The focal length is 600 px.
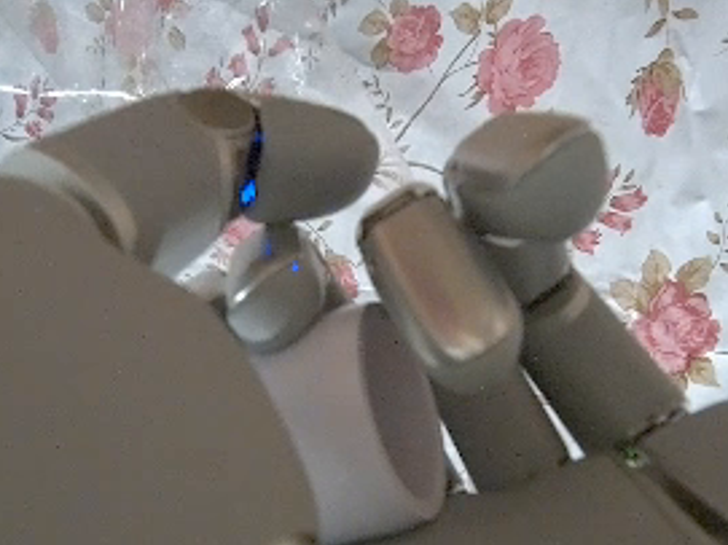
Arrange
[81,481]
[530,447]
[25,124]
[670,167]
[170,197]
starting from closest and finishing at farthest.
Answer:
[81,481] < [170,197] < [530,447] < [670,167] < [25,124]

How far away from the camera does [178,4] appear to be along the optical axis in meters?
0.58

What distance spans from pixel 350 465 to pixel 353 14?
48.4cm

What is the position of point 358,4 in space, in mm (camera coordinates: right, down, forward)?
(-6, -198, 513)

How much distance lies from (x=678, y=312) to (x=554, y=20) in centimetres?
21.2

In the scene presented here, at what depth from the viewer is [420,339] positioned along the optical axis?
84 mm

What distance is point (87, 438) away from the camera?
0.05 metres

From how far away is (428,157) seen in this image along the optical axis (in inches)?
19.84

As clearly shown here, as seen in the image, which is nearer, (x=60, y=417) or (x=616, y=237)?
(x=60, y=417)

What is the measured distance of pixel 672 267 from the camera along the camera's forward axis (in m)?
0.44

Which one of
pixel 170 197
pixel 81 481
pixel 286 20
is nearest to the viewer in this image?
pixel 81 481

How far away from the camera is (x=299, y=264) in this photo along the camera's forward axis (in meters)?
0.10

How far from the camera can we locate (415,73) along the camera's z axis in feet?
1.65

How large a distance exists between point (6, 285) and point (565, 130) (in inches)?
2.83

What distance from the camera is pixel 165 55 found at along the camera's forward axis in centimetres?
58.8

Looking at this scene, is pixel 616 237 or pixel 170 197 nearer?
pixel 170 197

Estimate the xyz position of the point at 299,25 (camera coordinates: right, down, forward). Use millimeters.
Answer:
(-56, -190, 534)

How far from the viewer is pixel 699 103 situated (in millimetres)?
424

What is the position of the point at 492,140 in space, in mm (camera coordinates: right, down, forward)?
(19, -17, 90)

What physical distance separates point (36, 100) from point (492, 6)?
18.98 inches

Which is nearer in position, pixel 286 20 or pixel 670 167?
pixel 670 167

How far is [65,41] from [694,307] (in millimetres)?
623

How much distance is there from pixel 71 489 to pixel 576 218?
0.08 m
